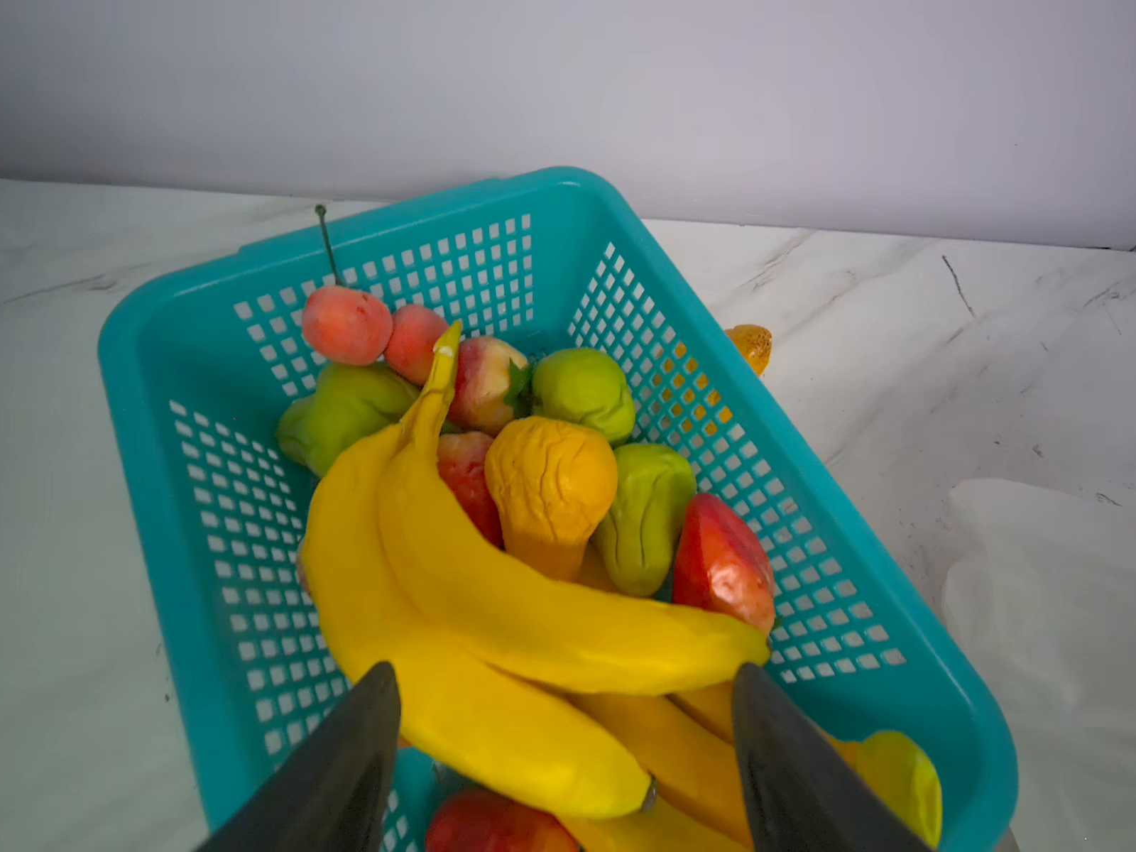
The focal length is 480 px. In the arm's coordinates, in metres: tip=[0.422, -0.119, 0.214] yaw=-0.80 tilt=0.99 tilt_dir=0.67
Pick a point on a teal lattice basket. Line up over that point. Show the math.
Teal lattice basket: pixel (358, 221)
Where the gripper would land: (528, 705)
Offset right in the image ≈ -0.096 m
Offset up in the image ≈ 0.205 m
Image right, in the arm's axes = (cos(yaw), sin(yaw)) = (cos(-0.80), sin(-0.80)) = (0.697, -0.717)
Image up, in the arm's axes = (-sin(yaw), cos(yaw)) = (0.717, 0.697)
Move = offset right * image right + offset up * image up = -0.096 * (0.697, -0.717) + 0.205 * (0.717, 0.697) = (0.080, 0.212) m
Target = tip + move = (0.422, -0.119) + (0.080, 0.212) = (0.502, 0.093) m
Distance to move = sqrt(0.080^2 + 0.212^2) = 0.227 m
Lined up to begin with (within 0.02 m)? 0.227 >= 0.02, so no
